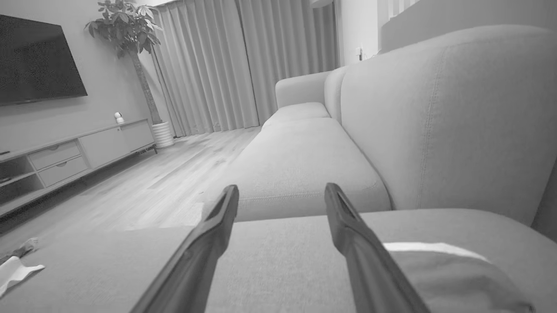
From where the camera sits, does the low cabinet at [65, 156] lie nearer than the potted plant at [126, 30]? yes
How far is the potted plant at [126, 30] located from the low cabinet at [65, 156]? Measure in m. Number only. 1.92
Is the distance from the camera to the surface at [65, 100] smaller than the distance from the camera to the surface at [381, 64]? no
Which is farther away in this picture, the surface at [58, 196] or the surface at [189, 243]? surface at [58, 196]
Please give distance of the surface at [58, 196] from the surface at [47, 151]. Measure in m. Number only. 0.52
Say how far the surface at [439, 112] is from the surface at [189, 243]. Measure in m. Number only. 0.52
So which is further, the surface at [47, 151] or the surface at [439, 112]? surface at [47, 151]
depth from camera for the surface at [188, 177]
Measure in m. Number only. 1.90
